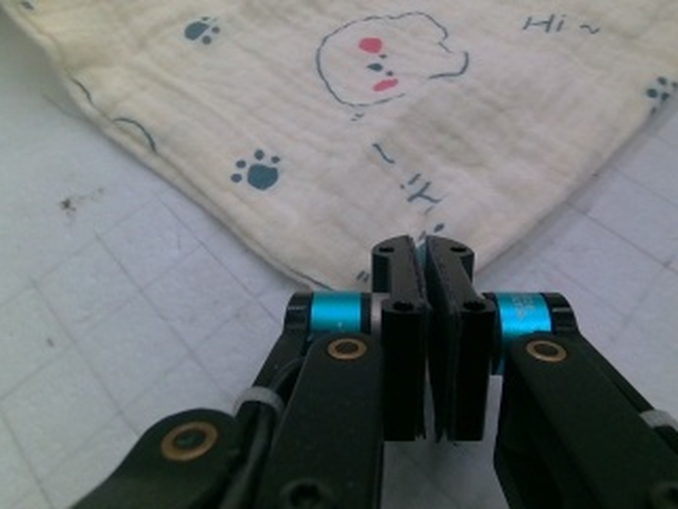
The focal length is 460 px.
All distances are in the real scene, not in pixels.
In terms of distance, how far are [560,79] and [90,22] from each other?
0.183m

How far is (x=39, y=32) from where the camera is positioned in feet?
0.588

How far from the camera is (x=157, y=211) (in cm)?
13.9

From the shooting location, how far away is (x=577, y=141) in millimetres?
136

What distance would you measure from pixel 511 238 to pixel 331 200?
52mm

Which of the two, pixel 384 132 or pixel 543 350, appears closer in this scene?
pixel 543 350

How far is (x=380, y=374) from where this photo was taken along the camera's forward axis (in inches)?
2.53

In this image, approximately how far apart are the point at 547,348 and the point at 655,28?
0.156m

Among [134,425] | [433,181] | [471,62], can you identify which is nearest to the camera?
[134,425]

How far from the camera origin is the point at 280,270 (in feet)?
0.408

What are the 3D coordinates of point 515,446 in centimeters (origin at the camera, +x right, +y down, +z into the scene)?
(2.8, 3.0, 7.0)

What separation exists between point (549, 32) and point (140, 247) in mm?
157

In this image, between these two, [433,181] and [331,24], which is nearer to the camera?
[433,181]

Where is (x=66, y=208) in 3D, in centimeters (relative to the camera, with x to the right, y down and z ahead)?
(-8.1, -1.4, 14.3)

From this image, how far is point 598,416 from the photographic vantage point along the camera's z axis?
5.4 cm

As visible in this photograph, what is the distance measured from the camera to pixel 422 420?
79mm

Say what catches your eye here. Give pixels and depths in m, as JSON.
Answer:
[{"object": "cloth", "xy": [401, 128], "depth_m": 0.146}]

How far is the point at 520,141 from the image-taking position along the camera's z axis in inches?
5.45
